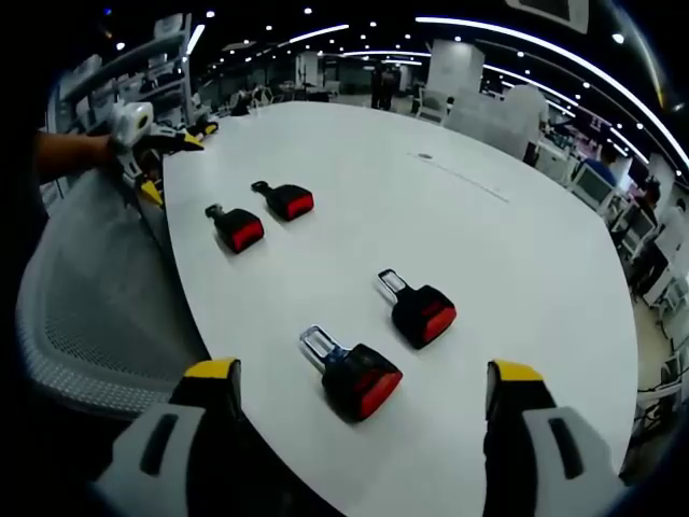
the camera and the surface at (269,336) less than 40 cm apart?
Yes.
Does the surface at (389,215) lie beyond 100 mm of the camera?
Yes.
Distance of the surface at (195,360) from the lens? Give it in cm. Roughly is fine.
17 cm.
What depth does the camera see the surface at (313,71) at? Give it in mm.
4027 mm.
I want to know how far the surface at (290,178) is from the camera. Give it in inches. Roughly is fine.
16 in.
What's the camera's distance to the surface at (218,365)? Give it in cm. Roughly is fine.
9 cm.
